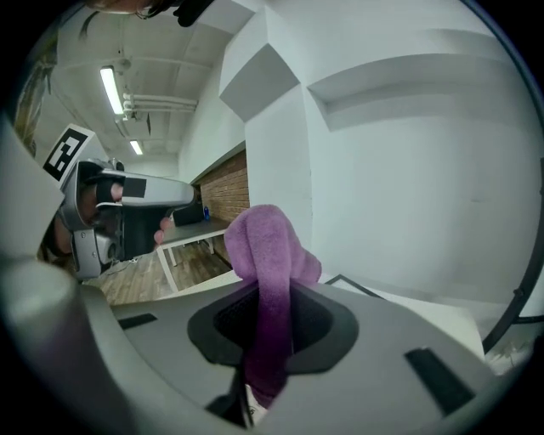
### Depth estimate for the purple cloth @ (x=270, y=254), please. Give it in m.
Roughly 0.092 meters.

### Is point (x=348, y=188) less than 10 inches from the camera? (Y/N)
N

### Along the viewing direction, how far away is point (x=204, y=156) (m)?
1.436 meters or so.

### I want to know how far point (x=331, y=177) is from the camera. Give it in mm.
Its depth is about 534 millimeters.

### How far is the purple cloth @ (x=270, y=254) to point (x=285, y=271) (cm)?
About 1.7 centimeters.

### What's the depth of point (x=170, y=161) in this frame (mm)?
Close to 3728 millimeters.

